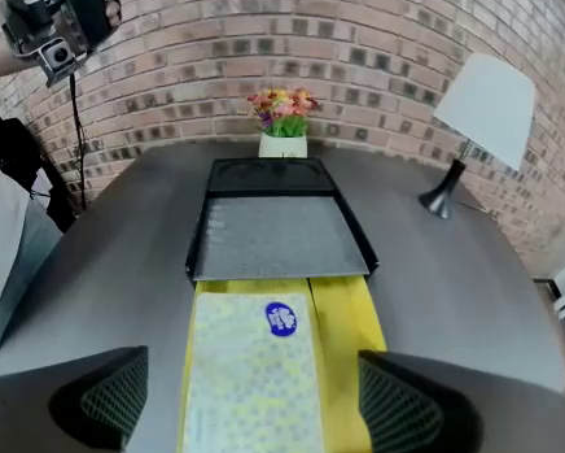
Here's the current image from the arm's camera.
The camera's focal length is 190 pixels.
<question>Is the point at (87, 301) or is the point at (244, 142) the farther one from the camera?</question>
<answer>The point at (244, 142)</answer>
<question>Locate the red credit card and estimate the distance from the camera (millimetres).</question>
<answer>No red credit card visible</answer>
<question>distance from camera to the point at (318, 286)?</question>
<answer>227 millimeters</answer>
